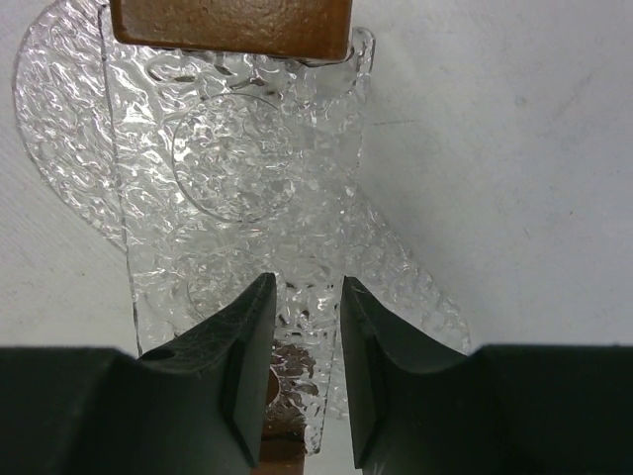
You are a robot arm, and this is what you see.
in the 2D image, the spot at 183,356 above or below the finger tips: below
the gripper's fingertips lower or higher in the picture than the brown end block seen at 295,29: lower
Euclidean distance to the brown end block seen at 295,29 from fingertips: 3.5 inches
